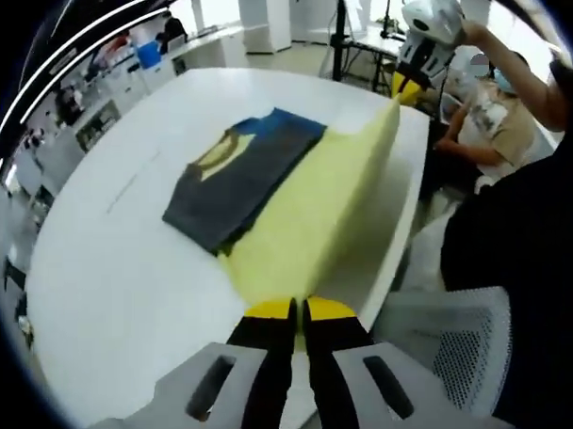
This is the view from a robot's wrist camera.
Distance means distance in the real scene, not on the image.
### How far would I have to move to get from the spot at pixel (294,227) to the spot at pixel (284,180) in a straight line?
approx. 9.1 centimeters

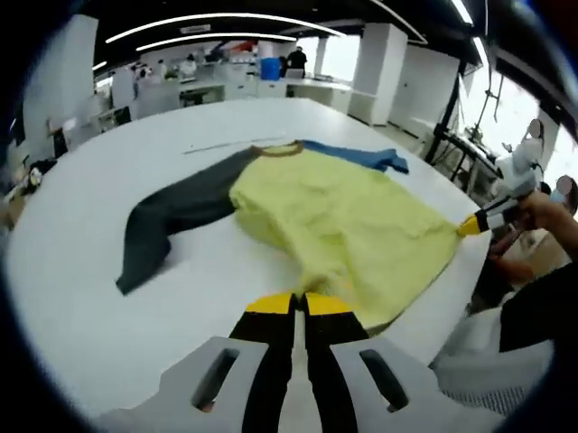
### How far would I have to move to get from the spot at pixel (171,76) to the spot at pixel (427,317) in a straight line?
approx. 558.9 centimeters

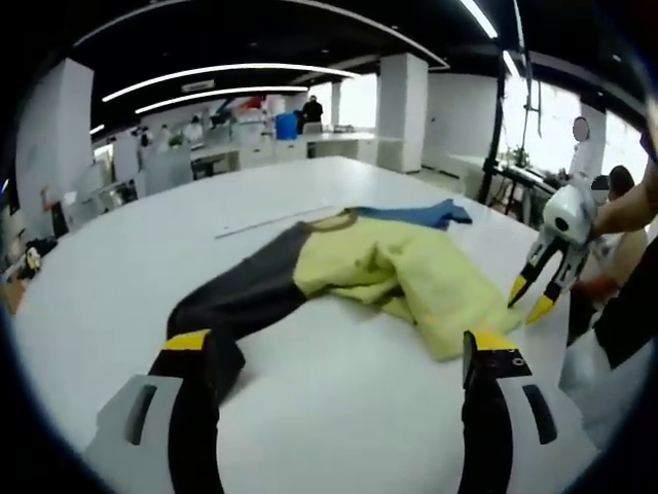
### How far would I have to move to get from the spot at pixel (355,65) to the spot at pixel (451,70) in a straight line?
approx. 245.3 centimeters

